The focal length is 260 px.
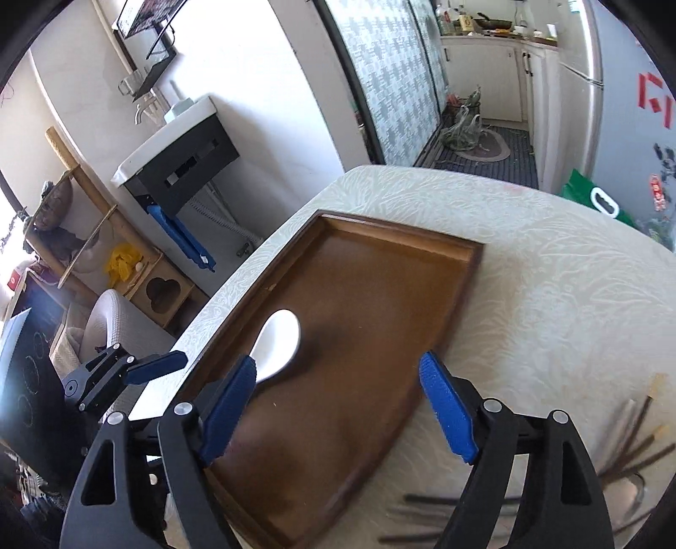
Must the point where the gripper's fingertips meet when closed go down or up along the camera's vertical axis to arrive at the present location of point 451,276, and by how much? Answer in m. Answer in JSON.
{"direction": "up", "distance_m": 0.043}

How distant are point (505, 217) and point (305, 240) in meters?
0.214

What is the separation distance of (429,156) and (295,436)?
140.4 centimetres

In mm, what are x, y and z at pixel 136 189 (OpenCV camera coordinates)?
(-689, -328, 648)

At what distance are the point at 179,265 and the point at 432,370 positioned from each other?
124.1 centimetres

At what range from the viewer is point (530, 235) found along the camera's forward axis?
200mm

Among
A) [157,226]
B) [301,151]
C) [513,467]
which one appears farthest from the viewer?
[157,226]

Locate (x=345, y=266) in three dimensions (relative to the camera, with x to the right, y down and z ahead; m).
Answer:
(0.008, -0.017, 0.241)

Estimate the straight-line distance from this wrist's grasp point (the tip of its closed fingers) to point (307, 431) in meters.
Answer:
0.078

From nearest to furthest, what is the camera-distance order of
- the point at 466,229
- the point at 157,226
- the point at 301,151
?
1. the point at 466,229
2. the point at 301,151
3. the point at 157,226

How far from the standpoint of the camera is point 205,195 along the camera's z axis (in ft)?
3.176

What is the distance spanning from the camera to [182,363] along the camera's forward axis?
174 mm

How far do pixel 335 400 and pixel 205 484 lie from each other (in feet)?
0.445

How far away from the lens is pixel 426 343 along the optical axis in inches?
6.76

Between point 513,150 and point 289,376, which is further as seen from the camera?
point 513,150

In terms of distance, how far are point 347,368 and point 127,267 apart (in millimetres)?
1223

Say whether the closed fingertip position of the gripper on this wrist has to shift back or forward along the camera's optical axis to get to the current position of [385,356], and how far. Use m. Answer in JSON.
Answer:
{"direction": "forward", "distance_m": 0.049}

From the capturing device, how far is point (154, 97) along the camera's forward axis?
56.9 centimetres

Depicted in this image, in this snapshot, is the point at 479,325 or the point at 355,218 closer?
the point at 479,325

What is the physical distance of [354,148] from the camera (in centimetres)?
64.7

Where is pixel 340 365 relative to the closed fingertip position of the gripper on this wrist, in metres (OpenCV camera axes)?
(0.001, 0.023, 0.056)

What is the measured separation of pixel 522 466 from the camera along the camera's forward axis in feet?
0.334

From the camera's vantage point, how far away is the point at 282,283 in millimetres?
255

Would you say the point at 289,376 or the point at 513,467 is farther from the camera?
the point at 289,376

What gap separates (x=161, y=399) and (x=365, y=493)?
0.246m

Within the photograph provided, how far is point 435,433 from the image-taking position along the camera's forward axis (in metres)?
0.141

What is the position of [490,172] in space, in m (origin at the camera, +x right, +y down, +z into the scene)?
(0.809, -0.597, 1.105)
